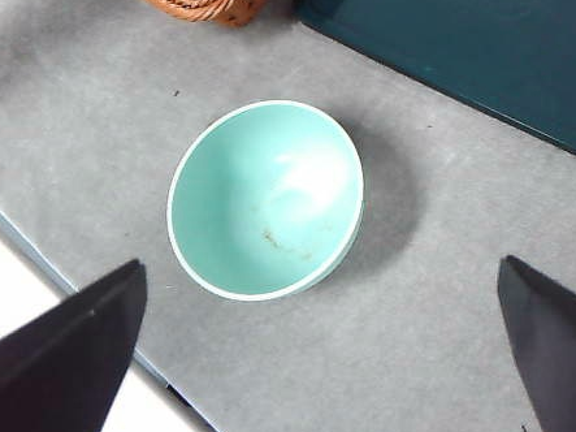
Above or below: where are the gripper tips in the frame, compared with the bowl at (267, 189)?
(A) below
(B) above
A
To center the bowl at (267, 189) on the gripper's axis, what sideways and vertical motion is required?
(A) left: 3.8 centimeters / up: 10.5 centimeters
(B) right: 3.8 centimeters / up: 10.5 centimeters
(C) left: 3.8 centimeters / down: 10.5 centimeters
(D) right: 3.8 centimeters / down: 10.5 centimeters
C
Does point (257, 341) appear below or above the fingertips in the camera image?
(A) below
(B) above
A
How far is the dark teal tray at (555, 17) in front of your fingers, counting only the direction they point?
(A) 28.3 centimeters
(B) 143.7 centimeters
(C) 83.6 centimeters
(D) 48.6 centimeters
A
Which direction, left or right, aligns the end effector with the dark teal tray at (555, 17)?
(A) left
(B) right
B
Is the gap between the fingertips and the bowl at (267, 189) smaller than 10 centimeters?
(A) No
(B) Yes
A
